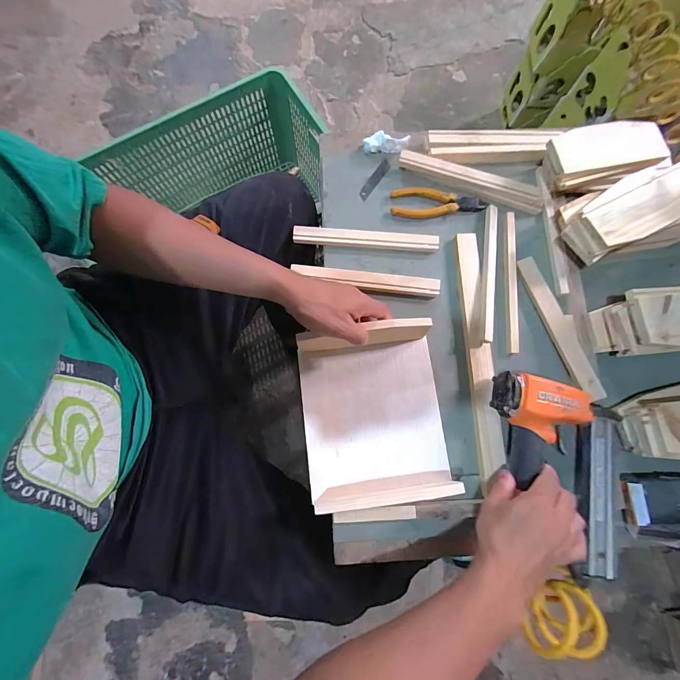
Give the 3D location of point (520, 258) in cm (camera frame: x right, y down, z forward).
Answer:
(28.0, -12.6, 49.0)

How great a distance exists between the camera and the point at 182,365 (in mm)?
437

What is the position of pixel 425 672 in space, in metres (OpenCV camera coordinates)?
(0.068, 0.263, 0.249)

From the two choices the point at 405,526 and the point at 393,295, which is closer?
the point at 405,526

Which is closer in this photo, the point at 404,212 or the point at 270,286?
the point at 270,286

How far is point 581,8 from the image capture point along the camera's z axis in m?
0.828

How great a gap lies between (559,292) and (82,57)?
5.902 ft

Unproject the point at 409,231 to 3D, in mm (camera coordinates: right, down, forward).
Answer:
(112, -175, 506)

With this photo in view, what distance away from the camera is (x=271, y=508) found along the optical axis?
17.72 inches

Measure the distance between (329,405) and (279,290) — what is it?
18.3 cm

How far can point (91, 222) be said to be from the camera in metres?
0.319

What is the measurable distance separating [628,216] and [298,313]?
0.463 m

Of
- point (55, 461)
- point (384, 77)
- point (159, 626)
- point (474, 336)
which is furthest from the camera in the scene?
point (384, 77)

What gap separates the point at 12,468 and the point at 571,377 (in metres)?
0.608

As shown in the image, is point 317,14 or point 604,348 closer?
point 604,348

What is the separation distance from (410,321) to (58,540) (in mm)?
382

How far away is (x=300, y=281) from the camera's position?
0.369m

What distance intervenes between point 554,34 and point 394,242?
2.675 ft

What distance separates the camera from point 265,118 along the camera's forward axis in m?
0.882

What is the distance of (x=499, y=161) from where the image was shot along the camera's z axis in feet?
1.744

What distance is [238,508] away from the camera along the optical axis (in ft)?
1.440

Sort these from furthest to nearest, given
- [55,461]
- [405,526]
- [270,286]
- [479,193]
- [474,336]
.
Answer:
1. [479,193]
2. [474,336]
3. [405,526]
4. [270,286]
5. [55,461]

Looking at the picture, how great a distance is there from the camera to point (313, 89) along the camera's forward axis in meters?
1.124
